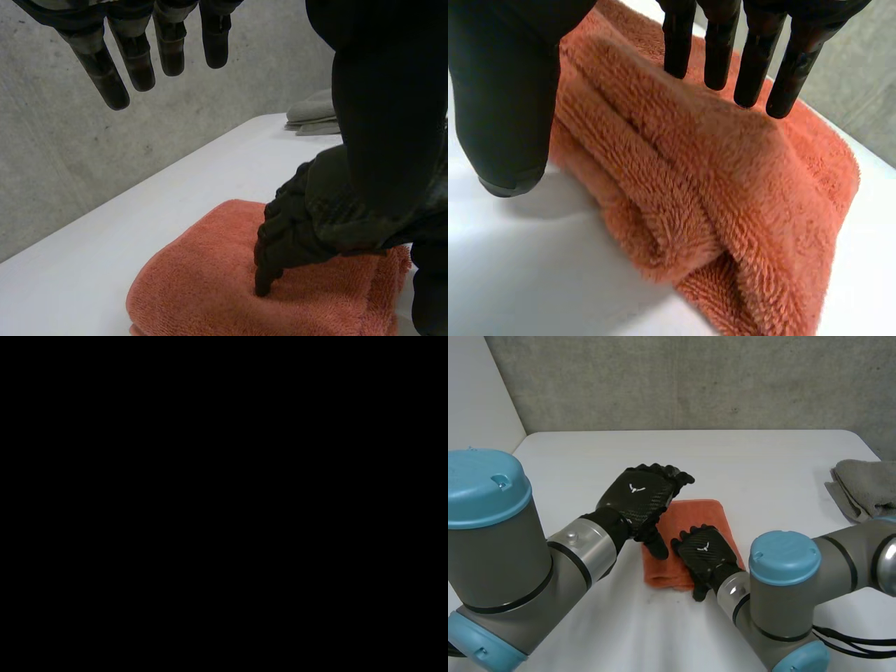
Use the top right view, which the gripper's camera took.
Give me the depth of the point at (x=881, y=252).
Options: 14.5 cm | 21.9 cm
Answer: 21.9 cm
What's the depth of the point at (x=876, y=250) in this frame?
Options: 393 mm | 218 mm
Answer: 218 mm
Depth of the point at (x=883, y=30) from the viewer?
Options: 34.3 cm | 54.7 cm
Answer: 54.7 cm
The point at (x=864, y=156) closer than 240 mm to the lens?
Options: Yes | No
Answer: No
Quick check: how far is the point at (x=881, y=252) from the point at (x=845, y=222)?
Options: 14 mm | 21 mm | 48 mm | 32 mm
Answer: 32 mm
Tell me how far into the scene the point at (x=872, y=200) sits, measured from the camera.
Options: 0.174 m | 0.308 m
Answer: 0.308 m
